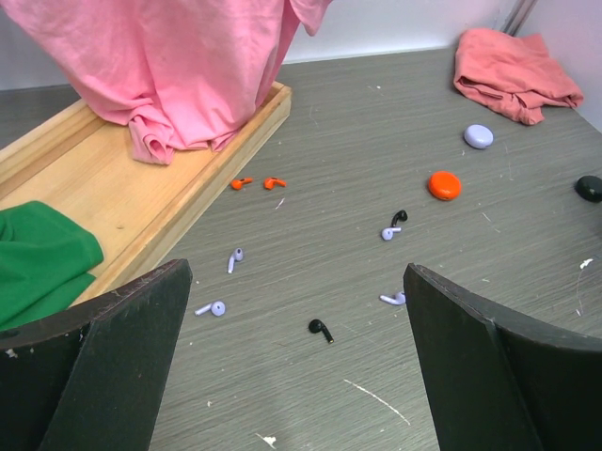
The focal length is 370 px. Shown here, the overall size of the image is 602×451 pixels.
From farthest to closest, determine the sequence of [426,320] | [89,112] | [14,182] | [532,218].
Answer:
[532,218], [89,112], [14,182], [426,320]

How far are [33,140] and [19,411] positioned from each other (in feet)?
1.700

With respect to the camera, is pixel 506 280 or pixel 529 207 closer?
pixel 506 280

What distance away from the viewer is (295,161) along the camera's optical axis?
0.571 meters

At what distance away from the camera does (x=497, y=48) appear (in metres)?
0.789

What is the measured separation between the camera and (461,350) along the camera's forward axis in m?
0.097

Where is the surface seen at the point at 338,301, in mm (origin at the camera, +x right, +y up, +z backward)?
(44, -89, -445)

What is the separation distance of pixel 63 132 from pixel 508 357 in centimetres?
58.2

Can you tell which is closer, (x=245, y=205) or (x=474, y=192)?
(x=245, y=205)

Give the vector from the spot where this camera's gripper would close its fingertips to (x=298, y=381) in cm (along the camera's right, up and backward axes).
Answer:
(0.0, -14.6, -23.7)

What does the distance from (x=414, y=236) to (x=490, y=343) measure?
44.9 centimetres

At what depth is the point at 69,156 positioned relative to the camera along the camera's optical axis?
513mm

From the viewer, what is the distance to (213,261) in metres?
0.455

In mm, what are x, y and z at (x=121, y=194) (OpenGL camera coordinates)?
(-239, 44, -490)

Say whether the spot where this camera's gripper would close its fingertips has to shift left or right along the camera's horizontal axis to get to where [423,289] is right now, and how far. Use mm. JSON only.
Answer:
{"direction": "right", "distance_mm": 44}

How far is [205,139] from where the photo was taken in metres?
0.540

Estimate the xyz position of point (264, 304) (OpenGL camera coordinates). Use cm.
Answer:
(-4.2, -9.1, -43.1)

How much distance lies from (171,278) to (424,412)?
0.356 metres

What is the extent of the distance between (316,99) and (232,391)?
505 millimetres

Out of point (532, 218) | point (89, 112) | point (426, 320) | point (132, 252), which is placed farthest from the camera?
point (532, 218)

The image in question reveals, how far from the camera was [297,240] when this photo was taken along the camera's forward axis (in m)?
0.488

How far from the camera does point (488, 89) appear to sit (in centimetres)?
72.4

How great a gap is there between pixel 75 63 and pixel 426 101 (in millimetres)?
580

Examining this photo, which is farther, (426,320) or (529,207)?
(529,207)

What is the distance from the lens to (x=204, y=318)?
0.412m

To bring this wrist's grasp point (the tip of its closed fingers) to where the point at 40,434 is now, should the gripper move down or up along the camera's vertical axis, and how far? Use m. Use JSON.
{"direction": "down", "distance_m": 0.022}

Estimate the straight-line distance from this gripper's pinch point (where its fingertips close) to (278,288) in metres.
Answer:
0.302
